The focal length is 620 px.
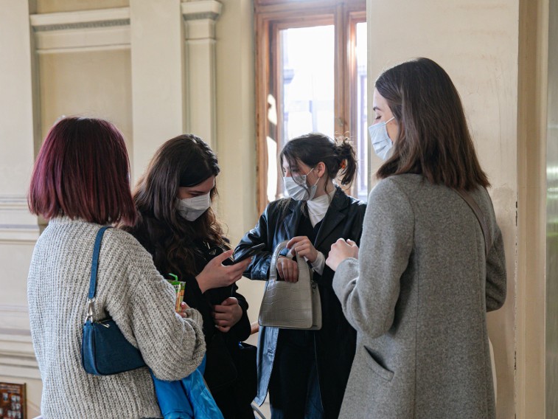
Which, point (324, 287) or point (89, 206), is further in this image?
point (324, 287)

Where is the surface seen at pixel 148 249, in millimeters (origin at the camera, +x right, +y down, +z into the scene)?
(-415, 128, 1959)

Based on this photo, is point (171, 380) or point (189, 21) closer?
point (171, 380)

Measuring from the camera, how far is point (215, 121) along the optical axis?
422 cm

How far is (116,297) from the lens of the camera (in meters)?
1.42

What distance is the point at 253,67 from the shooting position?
14.1 feet

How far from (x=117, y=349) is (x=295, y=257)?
3.13ft

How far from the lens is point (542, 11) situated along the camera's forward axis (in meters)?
2.23

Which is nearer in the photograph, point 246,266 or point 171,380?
point 171,380

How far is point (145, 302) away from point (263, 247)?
3.72 ft

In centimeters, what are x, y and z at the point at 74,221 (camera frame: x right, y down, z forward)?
(-49, 3, 148)

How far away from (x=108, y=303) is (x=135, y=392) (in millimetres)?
231

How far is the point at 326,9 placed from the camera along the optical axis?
4200mm

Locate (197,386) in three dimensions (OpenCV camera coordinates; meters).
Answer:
(-0.21, 0.45, 1.58)

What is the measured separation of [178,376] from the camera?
1.51 meters

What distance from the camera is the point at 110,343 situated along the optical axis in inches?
55.3

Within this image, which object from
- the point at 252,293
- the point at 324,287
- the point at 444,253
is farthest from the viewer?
the point at 252,293

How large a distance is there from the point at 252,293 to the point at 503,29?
2.53 metres

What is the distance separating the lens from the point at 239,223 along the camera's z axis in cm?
419

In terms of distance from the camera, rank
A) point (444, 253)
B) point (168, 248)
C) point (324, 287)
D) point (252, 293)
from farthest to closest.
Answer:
point (252, 293), point (324, 287), point (168, 248), point (444, 253)

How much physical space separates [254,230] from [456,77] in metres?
1.05

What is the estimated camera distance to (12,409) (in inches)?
179

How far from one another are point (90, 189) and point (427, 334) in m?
0.87
